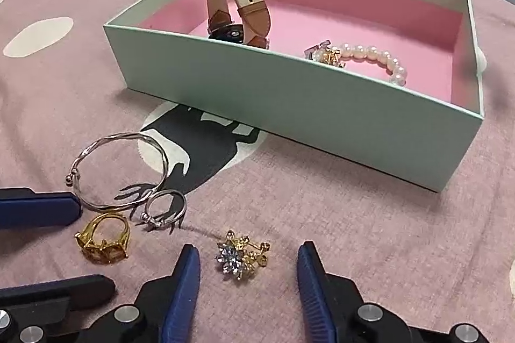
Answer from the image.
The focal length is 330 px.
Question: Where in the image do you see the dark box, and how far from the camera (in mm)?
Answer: I can't answer that: there isn't a dark box in the photo.

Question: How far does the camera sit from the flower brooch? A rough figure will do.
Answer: 120 millimetres.

